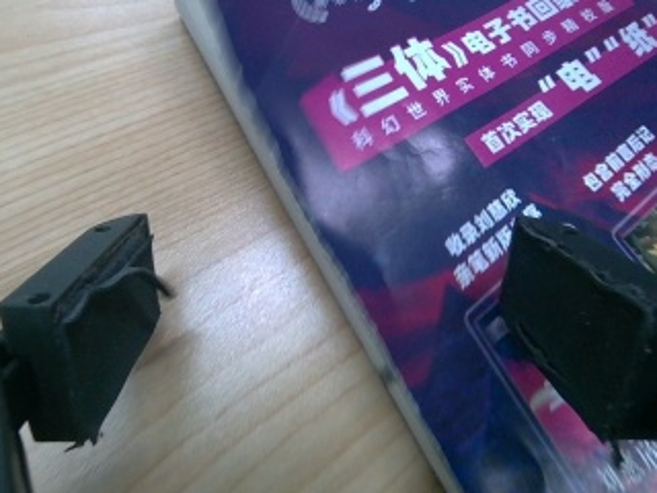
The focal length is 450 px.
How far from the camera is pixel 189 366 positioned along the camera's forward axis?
0.100 m

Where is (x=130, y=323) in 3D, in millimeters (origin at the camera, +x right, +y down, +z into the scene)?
(-36, 14, 79)

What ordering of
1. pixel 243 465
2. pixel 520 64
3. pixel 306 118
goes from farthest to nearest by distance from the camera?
1. pixel 520 64
2. pixel 306 118
3. pixel 243 465

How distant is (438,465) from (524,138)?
3.45 inches

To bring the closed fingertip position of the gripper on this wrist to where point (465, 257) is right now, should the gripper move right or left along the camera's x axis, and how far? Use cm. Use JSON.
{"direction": "right", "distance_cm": 3.4}

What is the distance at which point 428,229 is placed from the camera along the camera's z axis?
0.109 m

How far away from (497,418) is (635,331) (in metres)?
0.038

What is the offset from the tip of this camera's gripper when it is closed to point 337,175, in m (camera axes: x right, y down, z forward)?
(0.004, -0.013, 0.003)

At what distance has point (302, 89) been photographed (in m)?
0.118

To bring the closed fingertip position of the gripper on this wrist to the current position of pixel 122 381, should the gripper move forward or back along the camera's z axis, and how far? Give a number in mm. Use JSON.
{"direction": "back", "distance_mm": 32}

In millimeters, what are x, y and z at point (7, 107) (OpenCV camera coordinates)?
(-91, -39, 120)

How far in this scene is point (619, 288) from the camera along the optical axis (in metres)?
0.070

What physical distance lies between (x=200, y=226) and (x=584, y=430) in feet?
0.317

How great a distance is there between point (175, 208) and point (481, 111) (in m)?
0.088

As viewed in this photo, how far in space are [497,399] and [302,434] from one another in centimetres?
4.2

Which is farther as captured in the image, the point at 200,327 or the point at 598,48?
the point at 598,48

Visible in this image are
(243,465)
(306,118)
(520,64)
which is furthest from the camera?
(520,64)

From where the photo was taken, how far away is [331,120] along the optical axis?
0.382ft

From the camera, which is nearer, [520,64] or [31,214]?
[31,214]

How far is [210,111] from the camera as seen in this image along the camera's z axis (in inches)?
5.06

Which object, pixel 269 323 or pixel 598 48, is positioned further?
pixel 598 48

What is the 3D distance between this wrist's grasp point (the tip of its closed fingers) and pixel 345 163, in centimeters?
1.8

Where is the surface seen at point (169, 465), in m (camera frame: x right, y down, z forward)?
(-0.034, 0.046, 0.092)

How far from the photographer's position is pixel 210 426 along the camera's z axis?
0.096 metres

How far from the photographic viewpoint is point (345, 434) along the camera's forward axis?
0.325 feet

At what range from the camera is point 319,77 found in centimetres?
12.1

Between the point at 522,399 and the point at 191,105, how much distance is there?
11.4 centimetres
